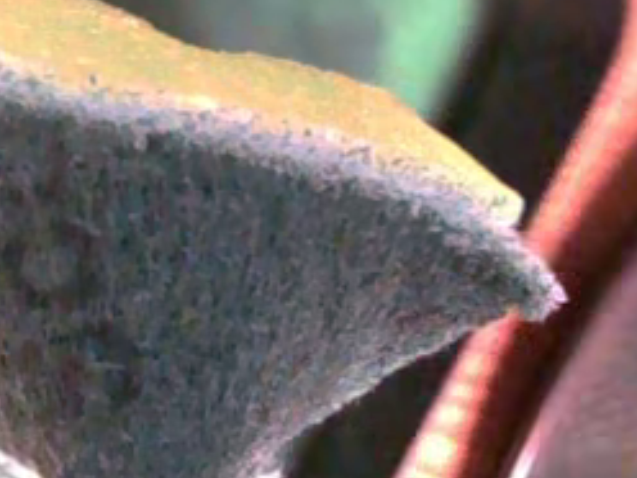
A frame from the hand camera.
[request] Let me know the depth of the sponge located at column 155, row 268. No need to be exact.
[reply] ~7 centimetres
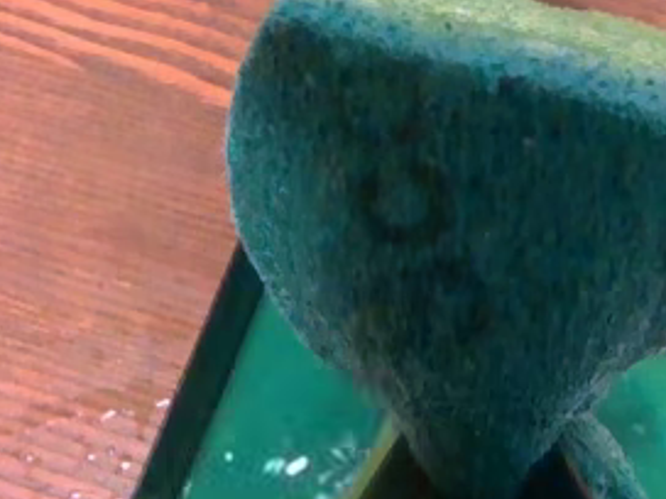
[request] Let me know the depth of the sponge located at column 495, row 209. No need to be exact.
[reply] ~8 centimetres
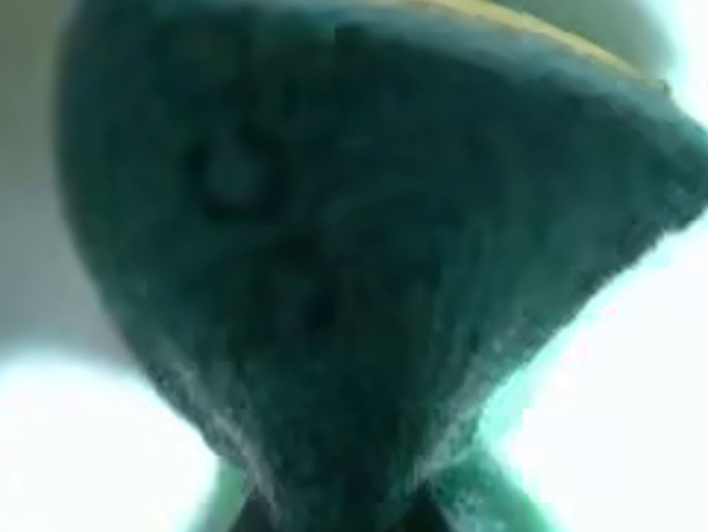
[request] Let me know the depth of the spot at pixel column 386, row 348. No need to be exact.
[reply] ~8 centimetres
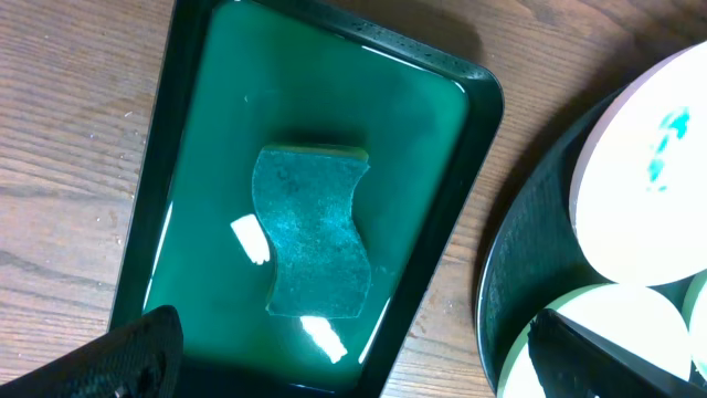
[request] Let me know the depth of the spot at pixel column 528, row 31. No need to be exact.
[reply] ~24 centimetres
